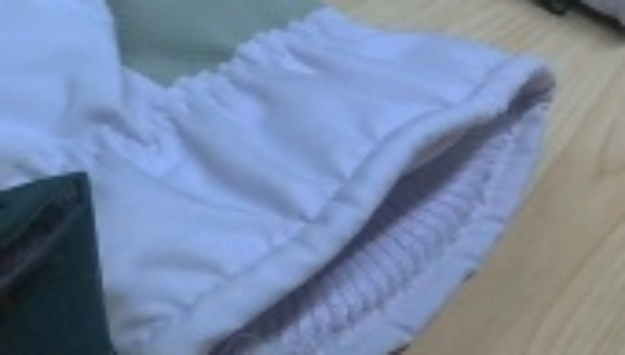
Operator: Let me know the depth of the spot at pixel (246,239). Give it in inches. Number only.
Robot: 5.3
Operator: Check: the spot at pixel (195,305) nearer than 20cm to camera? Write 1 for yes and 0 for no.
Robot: 1
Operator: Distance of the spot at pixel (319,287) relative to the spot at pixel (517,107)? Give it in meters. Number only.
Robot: 0.062
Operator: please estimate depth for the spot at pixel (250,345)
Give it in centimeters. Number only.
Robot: 13.4
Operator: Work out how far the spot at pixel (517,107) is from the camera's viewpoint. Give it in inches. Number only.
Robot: 6.7
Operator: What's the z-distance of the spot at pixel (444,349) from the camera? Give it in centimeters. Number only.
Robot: 15.5
